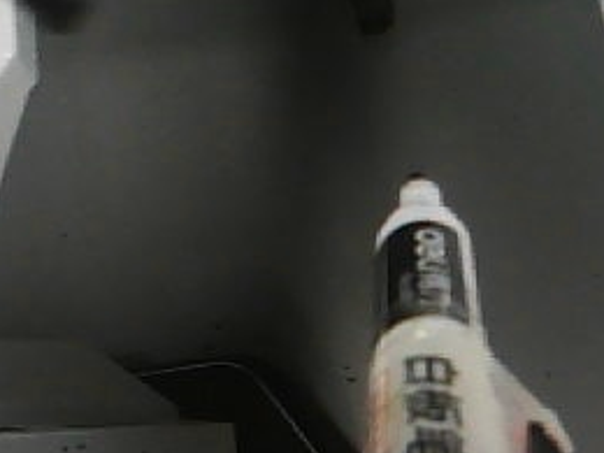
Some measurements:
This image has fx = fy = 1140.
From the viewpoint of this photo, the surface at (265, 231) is 119 cm away.
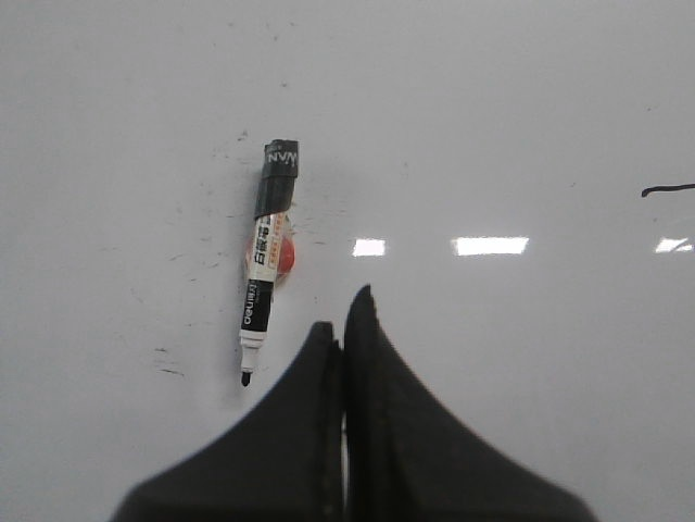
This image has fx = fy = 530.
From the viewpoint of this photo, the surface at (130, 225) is 32 cm away.
